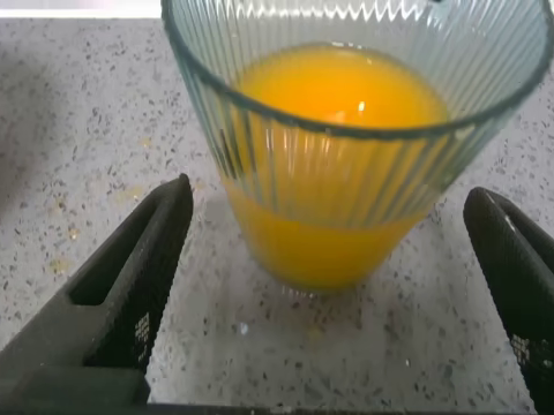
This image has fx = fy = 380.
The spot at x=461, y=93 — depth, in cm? 10.9 centimeters.
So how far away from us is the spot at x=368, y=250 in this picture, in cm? 11.2 centimeters.
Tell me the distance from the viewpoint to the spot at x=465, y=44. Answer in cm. 10.5 centimeters.
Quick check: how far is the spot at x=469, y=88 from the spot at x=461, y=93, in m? 0.004 meters.
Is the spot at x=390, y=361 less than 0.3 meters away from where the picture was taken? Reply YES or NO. YES.
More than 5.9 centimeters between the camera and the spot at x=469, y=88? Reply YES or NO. YES.
